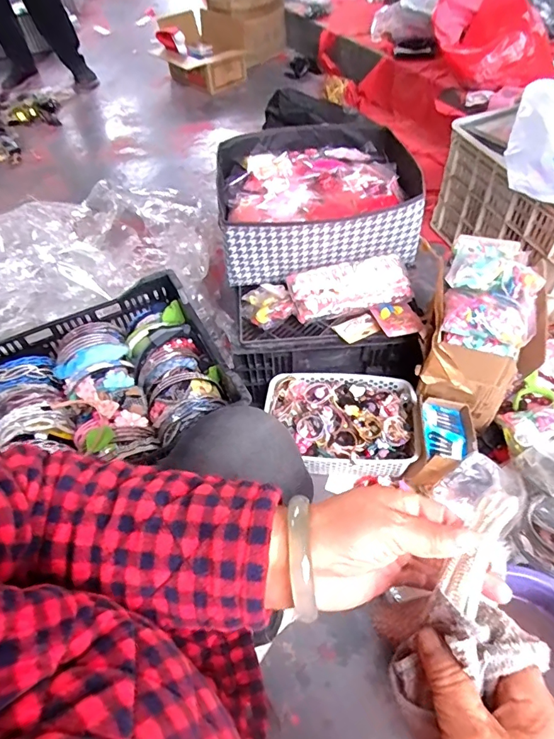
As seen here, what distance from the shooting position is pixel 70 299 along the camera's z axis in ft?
3.56

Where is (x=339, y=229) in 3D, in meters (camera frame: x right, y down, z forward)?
(0.119, -0.267, 0.860)

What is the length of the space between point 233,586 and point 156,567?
49 millimetres

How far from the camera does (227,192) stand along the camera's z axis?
0.97 meters

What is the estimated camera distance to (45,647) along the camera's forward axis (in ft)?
0.64

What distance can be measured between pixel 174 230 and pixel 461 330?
90.6 cm

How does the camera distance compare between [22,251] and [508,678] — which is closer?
[508,678]

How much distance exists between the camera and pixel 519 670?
23.8 centimetres

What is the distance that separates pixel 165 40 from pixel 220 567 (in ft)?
8.29

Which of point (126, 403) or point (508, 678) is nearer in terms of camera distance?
point (508, 678)

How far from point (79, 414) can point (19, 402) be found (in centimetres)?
13.1

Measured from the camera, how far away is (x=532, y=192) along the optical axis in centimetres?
94.5

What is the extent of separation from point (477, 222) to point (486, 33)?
760 mm

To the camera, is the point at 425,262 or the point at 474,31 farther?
the point at 474,31

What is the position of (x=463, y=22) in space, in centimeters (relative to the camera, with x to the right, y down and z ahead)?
(61.2, -113.8, 147.9)

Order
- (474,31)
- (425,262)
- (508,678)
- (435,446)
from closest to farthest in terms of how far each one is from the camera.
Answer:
(508,678)
(435,446)
(425,262)
(474,31)

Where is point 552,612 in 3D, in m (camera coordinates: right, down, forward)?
(0.414, 0.364, 0.678)

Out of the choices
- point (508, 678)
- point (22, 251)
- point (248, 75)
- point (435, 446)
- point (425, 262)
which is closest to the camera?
point (508, 678)

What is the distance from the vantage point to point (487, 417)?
895 mm

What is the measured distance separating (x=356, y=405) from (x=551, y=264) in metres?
0.56

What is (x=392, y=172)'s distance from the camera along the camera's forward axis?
0.97 meters

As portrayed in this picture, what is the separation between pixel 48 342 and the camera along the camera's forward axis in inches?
38.49

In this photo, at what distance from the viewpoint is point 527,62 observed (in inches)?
56.08
